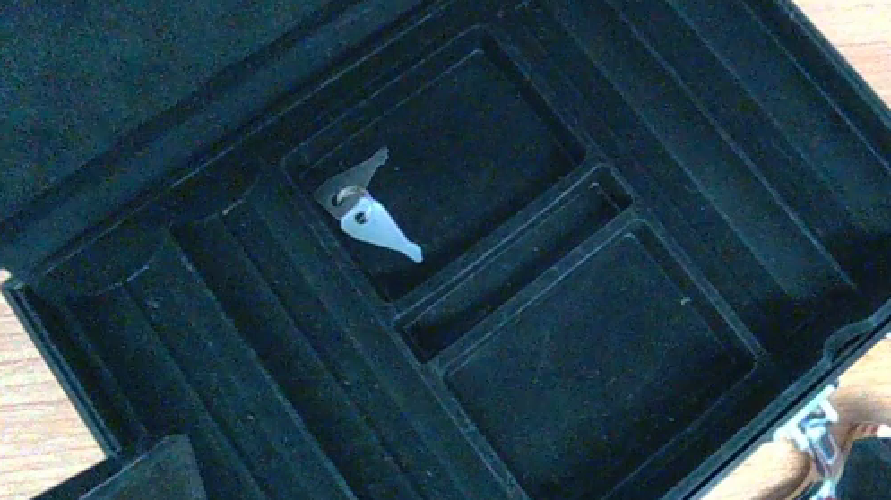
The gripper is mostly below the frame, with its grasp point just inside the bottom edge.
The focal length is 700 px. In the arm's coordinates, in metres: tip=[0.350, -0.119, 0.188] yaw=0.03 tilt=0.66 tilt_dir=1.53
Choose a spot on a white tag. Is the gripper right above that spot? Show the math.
White tag: at (368, 221)
Where the gripper would land: (494, 426)
Error right in the image ≈ -0.049 m
Error up in the image ≈ 0.076 m
Image right, in the arm's axes = (cos(yaw), sin(yaw)) = (cos(0.03), sin(0.03)) = (1.000, 0.030)
Image up, in the arm's axes = (-sin(yaw), cos(yaw)) = (-0.030, 1.000)
Move = error right * image right + error up * image up = -0.049 * (1.000, 0.030) + 0.076 * (-0.030, 1.000) = (-0.051, 0.075) m
Target = tip + move = (0.350, -0.119) + (-0.051, 0.075) = (0.299, -0.044) m
Length of the move = sqrt((-0.051)^2 + 0.075^2) = 0.091 m
Lined up (within 0.02 m)? 0.091 >= 0.02, so no
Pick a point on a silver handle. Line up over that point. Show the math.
Silver handle: at (811, 432)
Where the gripper would land: (494, 426)
Error right in the image ≈ 0.111 m
Error up in the image ≈ -0.001 m
Image right, in the arm's axes = (cos(yaw), sin(yaw)) = (cos(0.03), sin(0.03)) = (1.000, 0.030)
Image up, in the arm's axes = (-sin(yaw), cos(yaw)) = (-0.030, 1.000)
Move = error right * image right + error up * image up = 0.111 * (1.000, 0.030) + (-0.001) * (-0.030, 1.000) = (0.111, 0.002) m
Target = tip + move = (0.350, -0.119) + (0.111, 0.002) = (0.461, -0.117) m
Length of the move = sqrt(0.111^2 + 0.002^2) = 0.111 m
Lined up already (within 0.02 m)? 0.111 >= 0.02, so no
